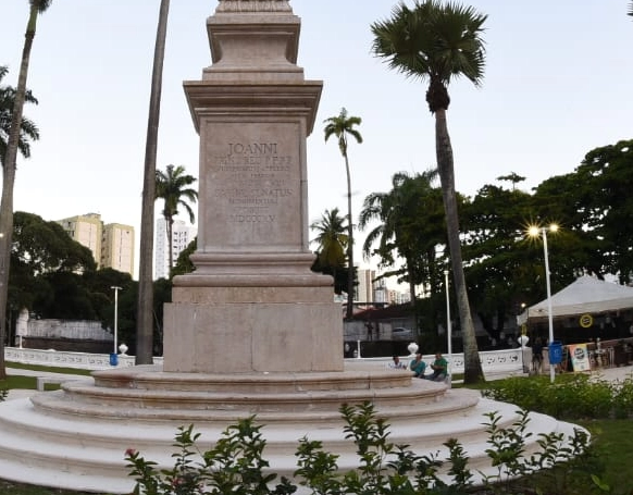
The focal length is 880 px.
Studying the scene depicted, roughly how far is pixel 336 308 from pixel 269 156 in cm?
220

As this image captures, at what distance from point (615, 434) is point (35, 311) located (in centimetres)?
6431

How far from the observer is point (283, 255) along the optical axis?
440 inches

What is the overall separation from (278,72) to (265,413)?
15.8 feet

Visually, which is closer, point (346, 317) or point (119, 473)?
point (119, 473)

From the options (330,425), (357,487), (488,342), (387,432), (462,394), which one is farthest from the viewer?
(488,342)

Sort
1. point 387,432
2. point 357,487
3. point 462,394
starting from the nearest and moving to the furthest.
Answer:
point 357,487, point 387,432, point 462,394

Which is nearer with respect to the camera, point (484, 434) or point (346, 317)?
point (484, 434)

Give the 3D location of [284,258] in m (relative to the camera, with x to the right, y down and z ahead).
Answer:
(-0.41, 0.13, 11.14)

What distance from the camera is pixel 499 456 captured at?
595 cm

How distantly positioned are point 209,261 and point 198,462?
13.0 ft

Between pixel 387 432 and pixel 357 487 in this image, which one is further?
pixel 387 432

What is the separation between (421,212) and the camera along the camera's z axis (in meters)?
56.2

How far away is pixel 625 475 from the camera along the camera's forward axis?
825cm

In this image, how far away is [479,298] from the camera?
51.3 metres

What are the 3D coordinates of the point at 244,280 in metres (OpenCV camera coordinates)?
(-0.89, 0.39, 10.86)

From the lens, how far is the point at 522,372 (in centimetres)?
3499

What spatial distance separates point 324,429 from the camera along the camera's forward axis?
8532 mm

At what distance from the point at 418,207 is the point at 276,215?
48406 millimetres

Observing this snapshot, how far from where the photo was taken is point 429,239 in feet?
171

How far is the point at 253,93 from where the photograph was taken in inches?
447

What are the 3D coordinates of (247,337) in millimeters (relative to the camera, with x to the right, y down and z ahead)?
(-835, 1073, 10656)

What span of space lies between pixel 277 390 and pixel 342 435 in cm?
122
